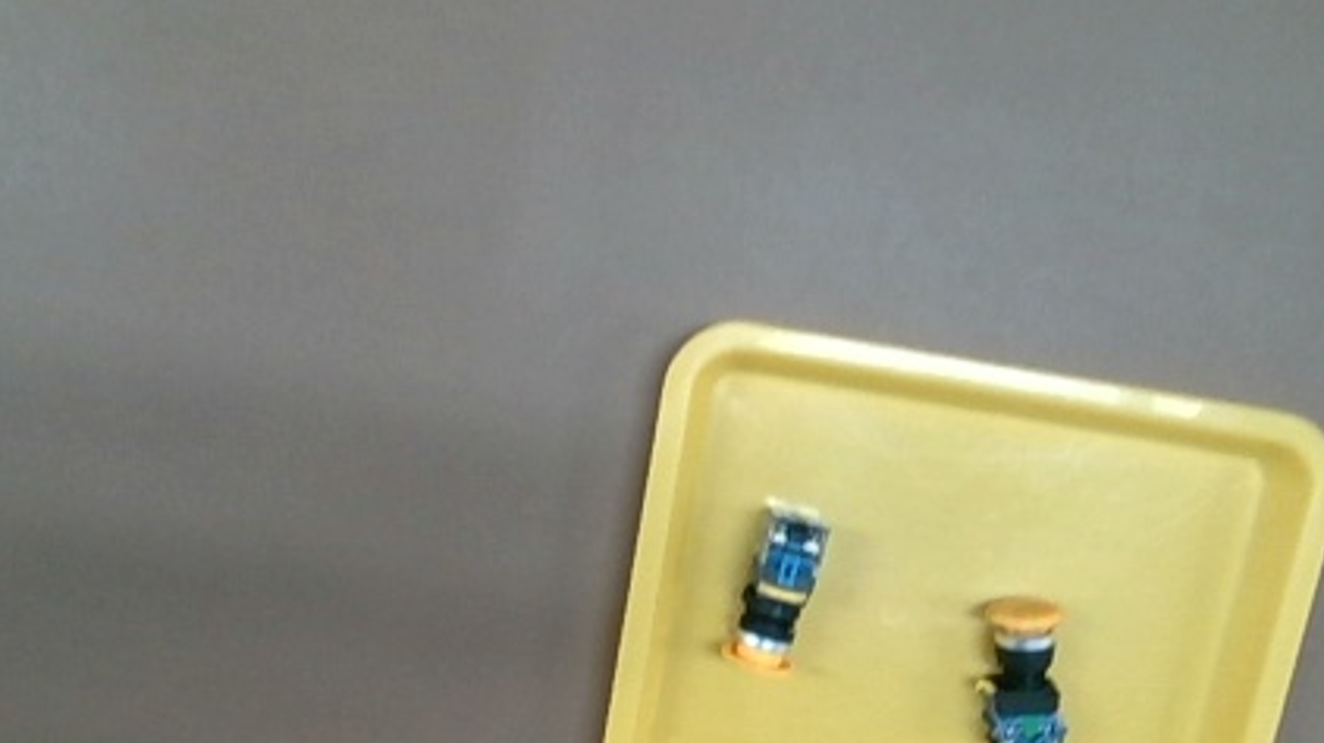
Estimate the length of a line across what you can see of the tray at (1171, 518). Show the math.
True span ~ 33.5 cm
Opposite edges: (636, 567), (1292, 676)
Apparent span = sqrt((1292 - 636)**2 + (676 - 567)**2) = 665 px
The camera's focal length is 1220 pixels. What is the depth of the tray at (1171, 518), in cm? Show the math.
Depth = focal length * true span / apparent span = 1220 * 33.5 / 665 = 61.5 cm
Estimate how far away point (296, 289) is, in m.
0.616
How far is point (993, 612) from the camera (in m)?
0.615
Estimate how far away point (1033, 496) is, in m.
0.618
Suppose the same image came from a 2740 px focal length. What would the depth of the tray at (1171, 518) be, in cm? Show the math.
Depth = focal length * true span / apparent span = 2740 * 33.5 / 665 = 138.0 cm
